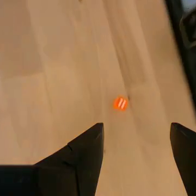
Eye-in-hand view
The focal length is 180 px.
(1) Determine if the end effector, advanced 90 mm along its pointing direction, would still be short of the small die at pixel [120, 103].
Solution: yes
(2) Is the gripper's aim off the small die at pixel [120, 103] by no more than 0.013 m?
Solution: no
